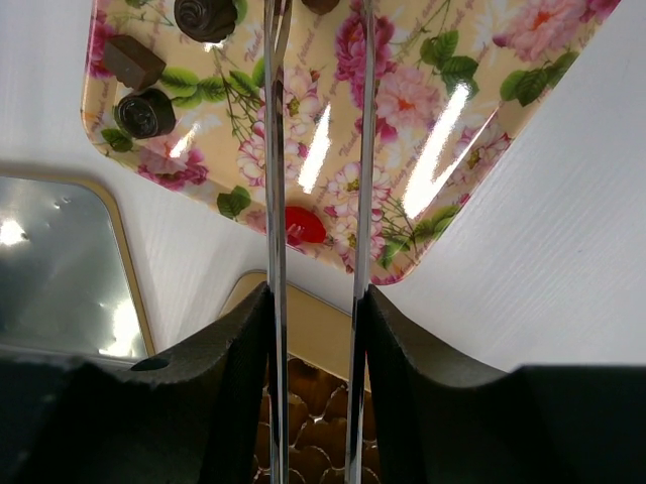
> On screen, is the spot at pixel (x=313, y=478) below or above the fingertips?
below
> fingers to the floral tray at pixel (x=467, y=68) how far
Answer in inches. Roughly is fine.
5 inches
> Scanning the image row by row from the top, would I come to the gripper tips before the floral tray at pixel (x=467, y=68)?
no
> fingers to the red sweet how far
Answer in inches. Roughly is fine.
4 inches
